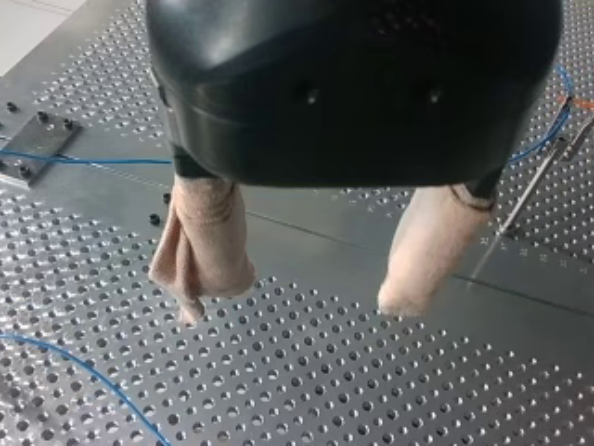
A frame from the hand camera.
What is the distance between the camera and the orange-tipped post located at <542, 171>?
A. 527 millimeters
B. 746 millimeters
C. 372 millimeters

A.

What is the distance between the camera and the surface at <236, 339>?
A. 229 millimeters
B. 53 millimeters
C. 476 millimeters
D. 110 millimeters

C.

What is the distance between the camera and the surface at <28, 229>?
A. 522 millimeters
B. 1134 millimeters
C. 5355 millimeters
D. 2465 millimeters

A.

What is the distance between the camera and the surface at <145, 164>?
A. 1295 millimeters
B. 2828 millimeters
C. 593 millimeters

C.

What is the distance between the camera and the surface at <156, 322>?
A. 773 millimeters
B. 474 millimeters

B.

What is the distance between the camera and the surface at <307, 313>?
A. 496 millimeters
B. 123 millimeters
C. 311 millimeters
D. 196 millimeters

A.

